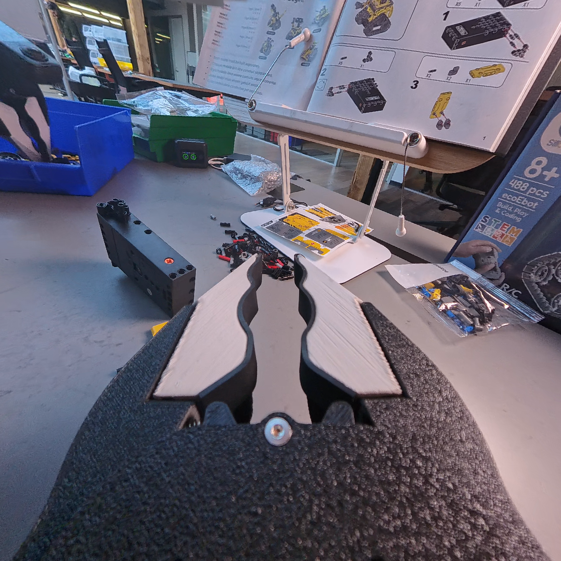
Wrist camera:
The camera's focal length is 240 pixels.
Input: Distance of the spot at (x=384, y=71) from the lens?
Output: about 9.1 in
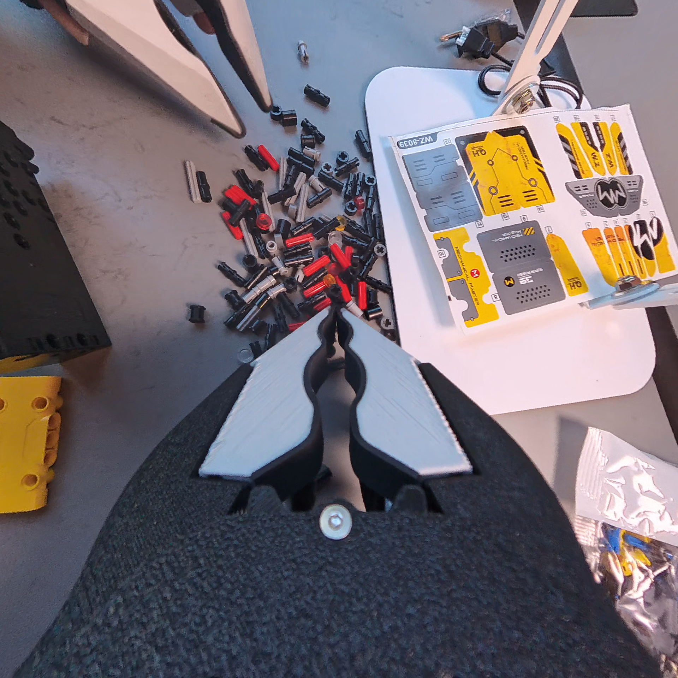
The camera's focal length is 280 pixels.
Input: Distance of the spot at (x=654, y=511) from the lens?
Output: about 5.9 in
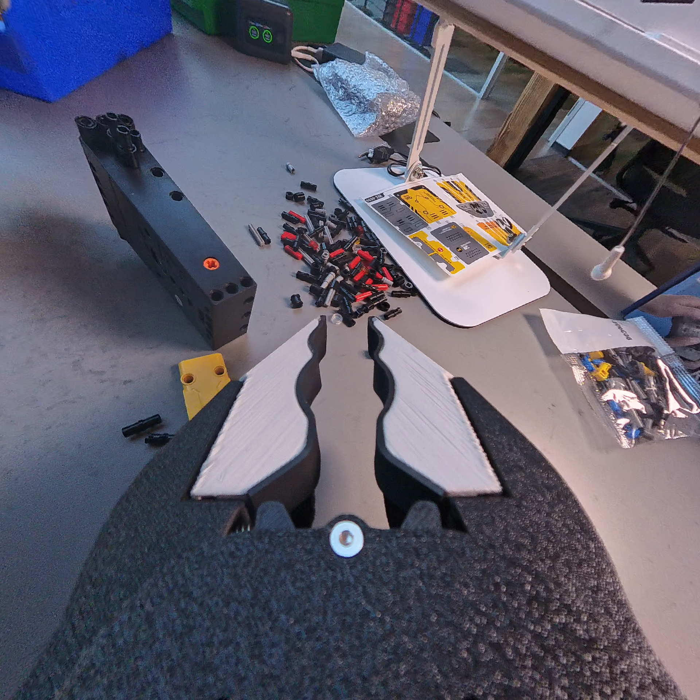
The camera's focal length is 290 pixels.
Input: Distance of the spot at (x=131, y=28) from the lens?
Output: about 12.8 in
